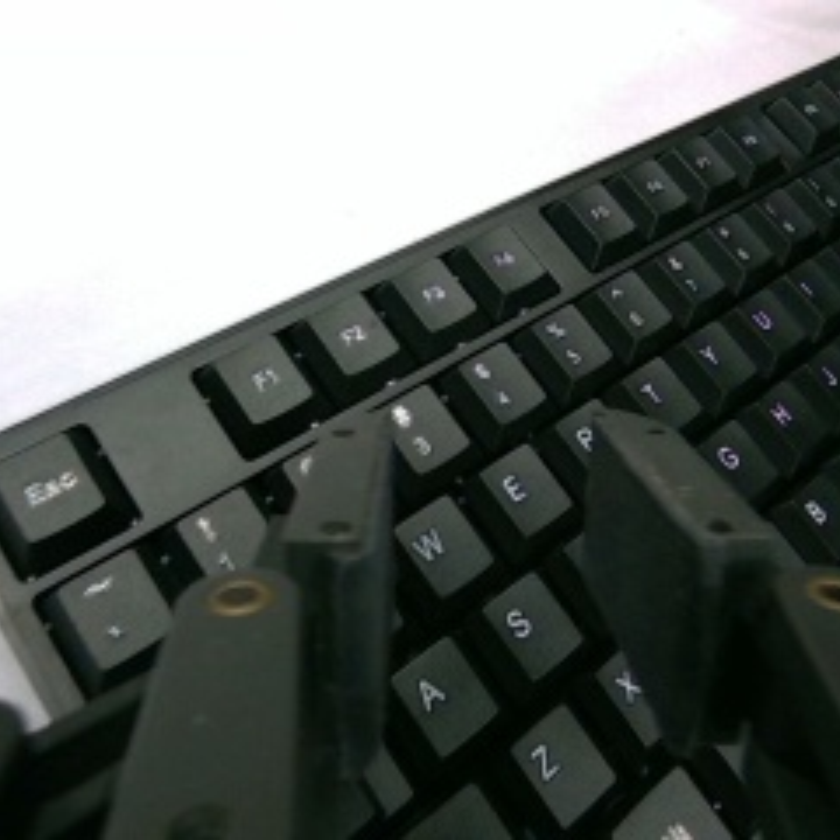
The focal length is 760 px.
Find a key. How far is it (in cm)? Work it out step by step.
Pixel: (50, 498)
Endpoints: (25, 448), (80, 550)
Size in pixels = √((80 − 25)² + (550 − 448)²) = 116 px
Real size ≈ 1.8 cm
Distance = focal length × real size ÷ size in pixels = 760 × 1.8 ÷ 116 = 11.8 cm
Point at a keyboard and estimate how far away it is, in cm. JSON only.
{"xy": [736, 288], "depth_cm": 17.1}
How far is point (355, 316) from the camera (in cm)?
14.0
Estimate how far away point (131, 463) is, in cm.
12.2
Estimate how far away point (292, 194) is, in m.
0.179
